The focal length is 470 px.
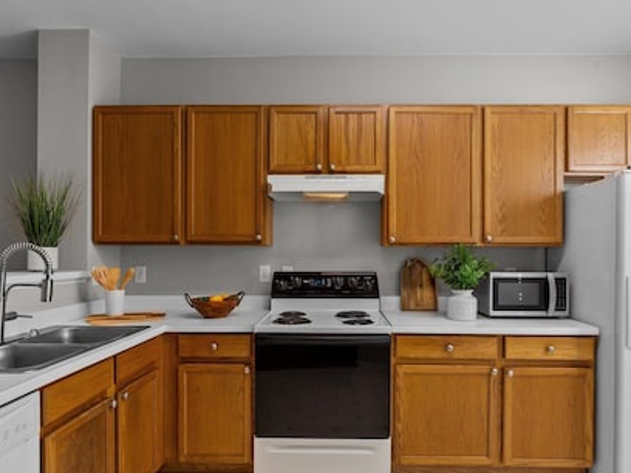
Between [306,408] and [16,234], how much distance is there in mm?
2478

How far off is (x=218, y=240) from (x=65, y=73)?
1418 mm

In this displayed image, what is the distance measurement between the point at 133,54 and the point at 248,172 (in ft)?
4.18

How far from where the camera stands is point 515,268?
3.25m

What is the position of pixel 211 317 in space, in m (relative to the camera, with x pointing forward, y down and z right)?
(2.93, 0.50, -0.64)

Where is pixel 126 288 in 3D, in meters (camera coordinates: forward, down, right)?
(3.36, 0.37, -1.32)

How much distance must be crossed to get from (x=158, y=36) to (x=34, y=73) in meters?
1.09

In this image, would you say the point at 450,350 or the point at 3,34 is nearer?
the point at 450,350

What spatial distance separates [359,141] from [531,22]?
48.3 inches

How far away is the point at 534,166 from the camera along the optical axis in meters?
2.93

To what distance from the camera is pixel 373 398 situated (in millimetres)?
2531

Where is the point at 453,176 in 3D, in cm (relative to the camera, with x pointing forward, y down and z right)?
(295, -37, 87)

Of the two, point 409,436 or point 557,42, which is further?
point 557,42

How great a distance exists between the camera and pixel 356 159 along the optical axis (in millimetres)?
2981

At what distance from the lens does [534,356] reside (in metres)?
2.59

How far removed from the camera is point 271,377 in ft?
8.42

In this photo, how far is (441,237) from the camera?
9.67 ft

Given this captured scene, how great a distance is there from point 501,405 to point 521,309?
605 millimetres

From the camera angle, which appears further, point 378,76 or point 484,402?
point 378,76

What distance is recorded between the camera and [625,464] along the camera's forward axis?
233cm

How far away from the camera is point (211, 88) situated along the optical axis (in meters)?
3.40
